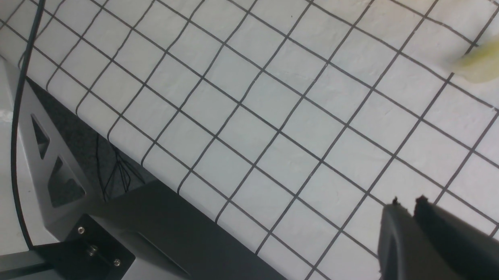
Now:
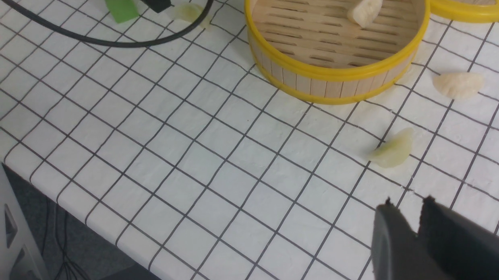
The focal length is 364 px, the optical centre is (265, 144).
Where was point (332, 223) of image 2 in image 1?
[393, 153]
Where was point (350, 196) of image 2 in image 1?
[421, 119]
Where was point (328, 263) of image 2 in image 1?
[383, 201]
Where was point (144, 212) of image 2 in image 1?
[170, 130]
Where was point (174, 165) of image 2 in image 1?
[202, 75]
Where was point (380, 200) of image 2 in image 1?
[462, 126]
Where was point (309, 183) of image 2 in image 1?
[367, 101]
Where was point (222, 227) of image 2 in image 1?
[257, 152]
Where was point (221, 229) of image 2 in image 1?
[257, 154]
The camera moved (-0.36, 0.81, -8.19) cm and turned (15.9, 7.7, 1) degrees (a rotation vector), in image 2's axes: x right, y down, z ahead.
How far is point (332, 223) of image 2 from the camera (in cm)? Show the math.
In image 1: (393, 153)
Lens distortion: small
Without the rotation = (393, 153) rotated by (-15.9, -7.7, -1) degrees = (345, 253)
Parallax in y = 253 - 223 = 30 px
Pixels from centre = 253 - 144 = 109 px
Depth = (focal length * move down - pixels from centre * move ahead) / parallax = (364 * 0.81 - 109 * (-8.19)) / 30 = (294.84 - (-892.71)) / 30 = 1187.55 / 30 = 39.6 cm
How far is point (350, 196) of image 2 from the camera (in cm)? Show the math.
In image 1: (421, 119)
Lens distortion: small
Without the rotation = (421, 119) rotated by (-15.9, -7.7, -1) degrees = (368, 218)
Parallax in y = 218 - 196 = 22 px
Pixels from centre = 218 - 144 = 74 px
Depth = (focal length * move down - pixels from centre * move ahead) / parallax = (364 * 0.81 - 74 * (-8.19)) / 22 = (294.84 - (-606.06)) / 22 = 900.9 / 22 = 40.9 cm
